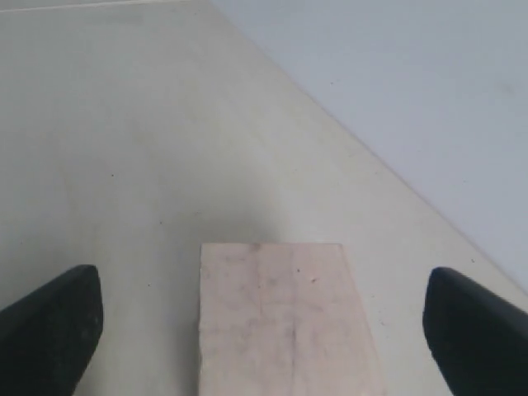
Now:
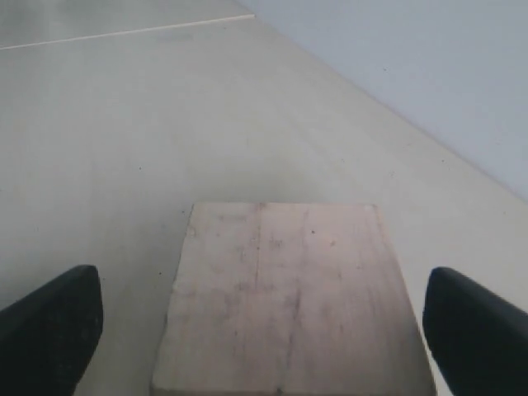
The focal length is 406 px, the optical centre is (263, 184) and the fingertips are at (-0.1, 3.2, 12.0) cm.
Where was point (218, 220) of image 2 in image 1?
[224, 261]
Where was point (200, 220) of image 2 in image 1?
[210, 262]
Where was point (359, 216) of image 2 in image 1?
[330, 255]
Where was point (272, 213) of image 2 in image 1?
[265, 253]
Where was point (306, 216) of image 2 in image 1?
[291, 256]
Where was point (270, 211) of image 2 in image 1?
[263, 252]
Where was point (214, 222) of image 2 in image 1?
[221, 263]
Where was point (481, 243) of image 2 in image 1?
[409, 250]
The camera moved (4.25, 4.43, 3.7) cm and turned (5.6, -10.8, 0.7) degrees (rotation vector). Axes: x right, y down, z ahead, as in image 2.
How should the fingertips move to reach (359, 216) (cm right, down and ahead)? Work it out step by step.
In image 1: (330, 255)
Lens distortion: small
With the camera's turn undone = (330, 255) rotated by (-5.6, 10.8, -0.7) degrees = (416, 300)
Shift in y = 300 - 216 = 84 px
Pixels from centre = 300 - 184 = 116 px
Depth = (focal length · move down - pixels from centre · move ahead) / shift = (406 · 4.43 - 116 · 3.7) / 84 = (1798.58 - 429.2) / 84 = 1369.38 / 84 = 16.3 cm
Right of the camera = (x - centre x) · depth / focal length = (359 - 263) · 16.3 / 406 = 3.9 cm
Down from the camera = (y - centre y) · depth / focal length = (216 - 184) · 16.3 / 406 = 1.3 cm
Offset = (right, down, depth) - fingertips = (3.9, 1.3, 16.3) - (-0.1, 3.2, 12.0) = (4.0, -1.9, 4.3) cm
Is that point where the fingertips would close? no
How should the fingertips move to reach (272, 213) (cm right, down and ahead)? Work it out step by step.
In image 1: (265, 253)
Lens distortion: small
With the camera's turn undone = (265, 253) rotated by (-5.6, 10.8, -0.7) degrees = (345, 296)
Shift in y = 296 - 213 = 83 px
Pixels from centre = 296 - 184 = 112 px
Depth = (focal length · move down - pixels from centre · move ahead) / shift = (406 · 4.43 - 112 · 3.7) / 83 = (1798.58 - 414.4) / 83 = 1384.18 / 83 = 16.7 cm
Right of the camera = (x - centre x) · depth / focal length = (272 - 263) · 16.7 / 406 = 0.4 cm
Down from the camera = (y - centre y) · depth / focal length = (213 - 184) · 16.7 / 406 = 1.2 cm
Offset = (right, down, depth) - fingertips = (0.4, 1.2, 16.7) - (-0.1, 3.2, 12.0) = (0.5, -2.0, 4.7) cm
Is that point where the fingertips would close? no
